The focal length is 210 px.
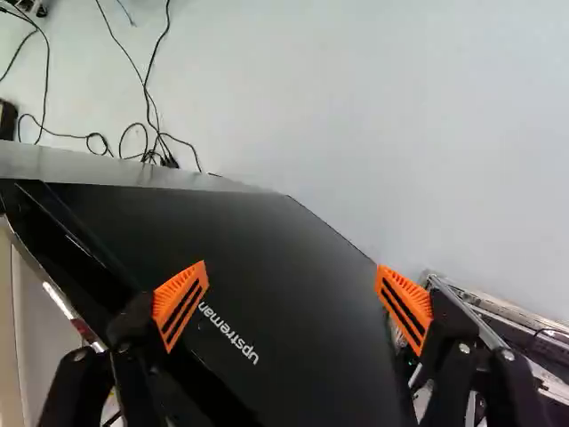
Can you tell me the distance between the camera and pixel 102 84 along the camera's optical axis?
1.182 m

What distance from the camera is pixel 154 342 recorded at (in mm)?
113

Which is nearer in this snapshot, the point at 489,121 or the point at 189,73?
the point at 489,121

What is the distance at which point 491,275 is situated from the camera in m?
0.721

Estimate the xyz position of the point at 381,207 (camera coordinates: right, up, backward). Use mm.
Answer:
(337, 57, -809)

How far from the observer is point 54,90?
4.331 feet

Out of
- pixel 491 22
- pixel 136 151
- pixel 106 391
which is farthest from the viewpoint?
pixel 136 151

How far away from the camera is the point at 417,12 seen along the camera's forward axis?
0.714 meters

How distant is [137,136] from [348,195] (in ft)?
3.820

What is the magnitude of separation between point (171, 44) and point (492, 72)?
1347 mm

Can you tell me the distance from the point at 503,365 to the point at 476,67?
967mm

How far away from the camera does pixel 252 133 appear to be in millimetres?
937

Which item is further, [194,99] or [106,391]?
[194,99]

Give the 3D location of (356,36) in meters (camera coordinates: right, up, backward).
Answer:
(0.233, 0.691, -0.779)

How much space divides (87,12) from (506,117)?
2.162 m

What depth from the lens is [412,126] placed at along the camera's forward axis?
0.754m

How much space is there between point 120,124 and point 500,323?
1.787m

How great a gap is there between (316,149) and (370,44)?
1.356ft

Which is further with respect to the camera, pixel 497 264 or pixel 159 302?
pixel 497 264

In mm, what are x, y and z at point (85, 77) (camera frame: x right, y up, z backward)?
(-1235, 864, -1219)

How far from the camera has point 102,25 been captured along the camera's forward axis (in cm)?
113.9

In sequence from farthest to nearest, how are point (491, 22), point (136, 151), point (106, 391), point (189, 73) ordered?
point (136, 151), point (189, 73), point (491, 22), point (106, 391)

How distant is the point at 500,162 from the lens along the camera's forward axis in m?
0.685
